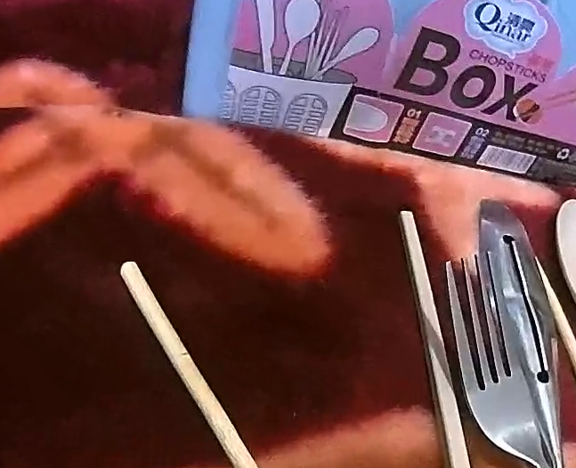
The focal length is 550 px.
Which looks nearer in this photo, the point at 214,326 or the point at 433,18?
the point at 214,326

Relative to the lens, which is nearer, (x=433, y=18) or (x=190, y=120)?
(x=433, y=18)

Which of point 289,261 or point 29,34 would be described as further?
point 29,34

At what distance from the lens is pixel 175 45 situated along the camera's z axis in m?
0.236

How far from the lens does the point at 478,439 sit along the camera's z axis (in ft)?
0.434

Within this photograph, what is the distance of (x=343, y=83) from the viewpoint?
0.188 meters

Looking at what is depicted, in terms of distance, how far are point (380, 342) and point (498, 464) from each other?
4.7 cm

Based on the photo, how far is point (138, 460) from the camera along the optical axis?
11.3cm

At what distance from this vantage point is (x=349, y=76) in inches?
7.32

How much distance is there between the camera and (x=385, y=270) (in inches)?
6.37

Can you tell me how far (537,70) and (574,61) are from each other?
0.016 metres

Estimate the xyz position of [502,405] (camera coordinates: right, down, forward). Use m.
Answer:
(0.057, 0.043, 0.133)

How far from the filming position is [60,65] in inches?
8.66

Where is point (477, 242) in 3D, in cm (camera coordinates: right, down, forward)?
(6.5, 0.1, 18.3)

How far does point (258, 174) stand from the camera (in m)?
0.176

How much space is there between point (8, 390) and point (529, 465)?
13.4 cm

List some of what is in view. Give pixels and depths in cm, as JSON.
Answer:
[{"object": "separate chopstick", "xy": [198, 378], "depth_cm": 12.8}, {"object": "light blue utensil box", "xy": [412, 22], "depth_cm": 16.9}, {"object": "fork", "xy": [488, 378], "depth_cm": 13.7}, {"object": "steel knife", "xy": [523, 316], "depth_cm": 16.0}]

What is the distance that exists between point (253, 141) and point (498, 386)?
11.2 cm
